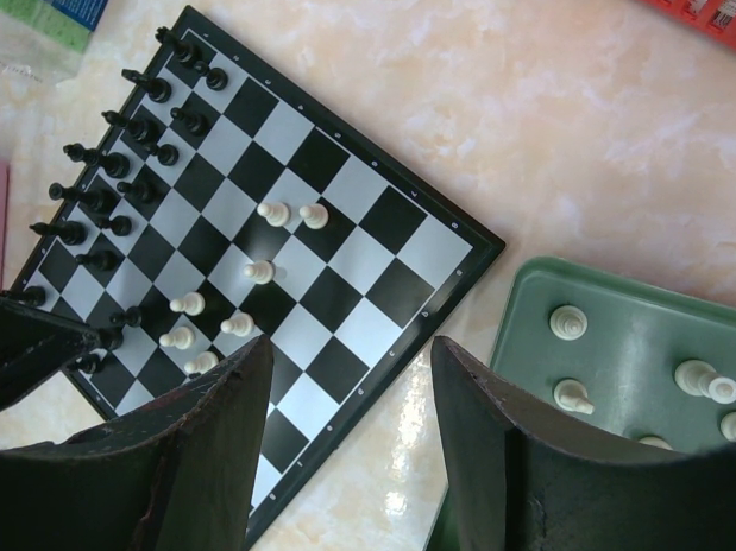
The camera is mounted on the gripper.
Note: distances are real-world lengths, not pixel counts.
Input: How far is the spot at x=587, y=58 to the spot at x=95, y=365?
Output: about 39.0 cm
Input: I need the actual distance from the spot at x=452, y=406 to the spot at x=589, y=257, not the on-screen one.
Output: about 19.1 cm
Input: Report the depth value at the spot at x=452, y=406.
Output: about 11.6 cm
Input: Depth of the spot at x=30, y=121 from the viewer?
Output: about 39.3 cm
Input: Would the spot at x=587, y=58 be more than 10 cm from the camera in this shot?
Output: yep
